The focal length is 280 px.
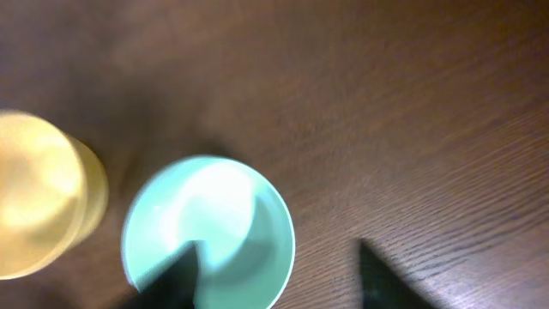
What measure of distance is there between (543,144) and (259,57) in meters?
0.256

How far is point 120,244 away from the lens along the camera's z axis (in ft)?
0.791

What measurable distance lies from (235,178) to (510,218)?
233mm

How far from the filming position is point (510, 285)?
223 mm

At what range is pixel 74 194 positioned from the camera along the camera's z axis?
244mm

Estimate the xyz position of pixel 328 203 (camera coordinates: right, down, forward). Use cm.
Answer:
(4.8, 4.3, 23.7)

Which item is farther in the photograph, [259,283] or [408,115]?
[408,115]

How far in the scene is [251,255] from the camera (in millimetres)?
233

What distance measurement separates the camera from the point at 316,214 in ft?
0.774

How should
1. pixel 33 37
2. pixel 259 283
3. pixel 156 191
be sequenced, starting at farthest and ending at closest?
pixel 33 37 > pixel 156 191 > pixel 259 283

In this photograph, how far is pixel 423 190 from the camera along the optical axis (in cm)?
23.5

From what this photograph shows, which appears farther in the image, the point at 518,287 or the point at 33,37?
the point at 33,37

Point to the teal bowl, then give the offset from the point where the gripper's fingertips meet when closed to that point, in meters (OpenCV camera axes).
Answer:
(206, 224), offset (-0.056, 0.026, 0.143)

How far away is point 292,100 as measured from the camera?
0.248 metres

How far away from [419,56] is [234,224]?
0.726ft

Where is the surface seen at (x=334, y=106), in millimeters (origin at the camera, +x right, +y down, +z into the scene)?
(56, -42, 246)

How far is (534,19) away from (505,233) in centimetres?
19.2

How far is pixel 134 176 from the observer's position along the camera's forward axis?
0.246 metres
